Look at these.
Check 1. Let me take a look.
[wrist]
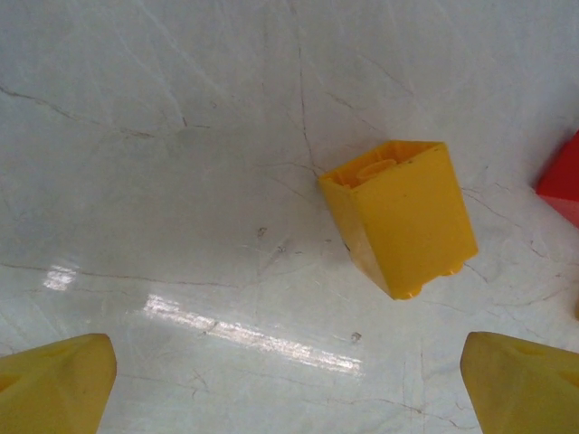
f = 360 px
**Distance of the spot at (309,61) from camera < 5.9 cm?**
no

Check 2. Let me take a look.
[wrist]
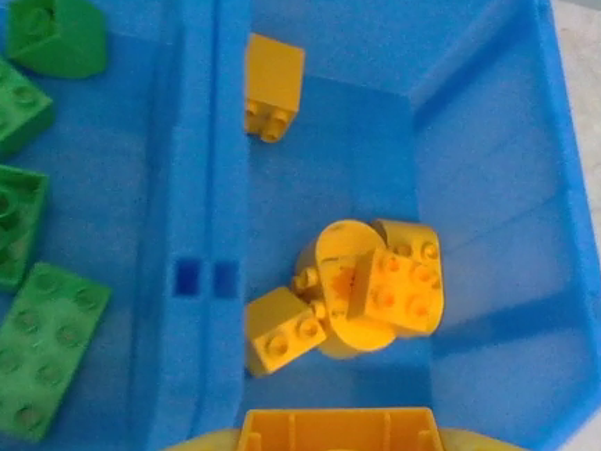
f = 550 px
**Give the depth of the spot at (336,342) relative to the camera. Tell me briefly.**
Roughly 25 cm.

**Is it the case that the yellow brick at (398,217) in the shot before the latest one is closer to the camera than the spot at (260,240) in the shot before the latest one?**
yes

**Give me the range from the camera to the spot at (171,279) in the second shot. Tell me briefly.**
About 15 cm.

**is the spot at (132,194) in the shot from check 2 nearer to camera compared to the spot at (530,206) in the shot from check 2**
no

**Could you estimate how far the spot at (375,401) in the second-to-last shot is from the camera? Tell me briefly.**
Depth: 15 cm.

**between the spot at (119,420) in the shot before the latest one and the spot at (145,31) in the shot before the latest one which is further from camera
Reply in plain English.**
The spot at (119,420) in the shot before the latest one, I'd say.

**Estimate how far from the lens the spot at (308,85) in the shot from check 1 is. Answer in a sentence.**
The spot at (308,85) in the shot from check 1 sits about 12 cm away.

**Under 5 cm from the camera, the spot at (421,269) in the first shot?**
no

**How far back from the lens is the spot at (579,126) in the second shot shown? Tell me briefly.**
Somewhere near 40 cm.

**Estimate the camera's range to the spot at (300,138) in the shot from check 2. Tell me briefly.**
31 cm.

